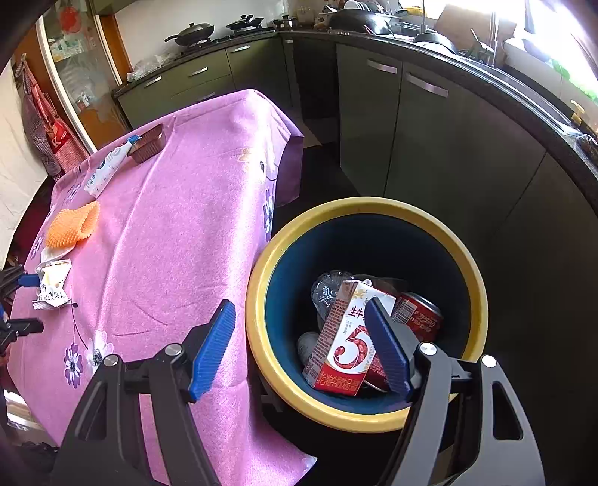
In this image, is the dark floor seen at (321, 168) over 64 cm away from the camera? yes
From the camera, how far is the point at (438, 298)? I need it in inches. 9.0
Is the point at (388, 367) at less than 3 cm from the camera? no
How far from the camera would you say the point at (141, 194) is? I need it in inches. 9.4
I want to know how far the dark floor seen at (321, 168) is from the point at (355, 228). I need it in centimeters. 102.6
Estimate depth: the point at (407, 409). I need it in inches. 5.3
